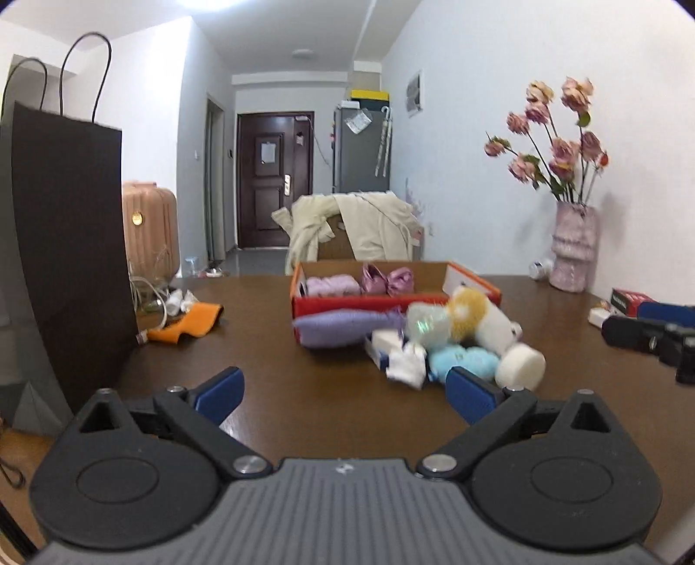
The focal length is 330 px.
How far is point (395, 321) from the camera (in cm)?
38.5
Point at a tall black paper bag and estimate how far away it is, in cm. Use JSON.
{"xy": [68, 336], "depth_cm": 22.5}
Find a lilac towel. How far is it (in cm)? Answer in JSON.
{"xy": [336, 328], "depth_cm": 38.1}
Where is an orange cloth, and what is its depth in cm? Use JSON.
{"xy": [196, 324], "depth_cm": 46.9}
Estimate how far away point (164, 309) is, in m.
0.491
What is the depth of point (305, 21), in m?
2.306
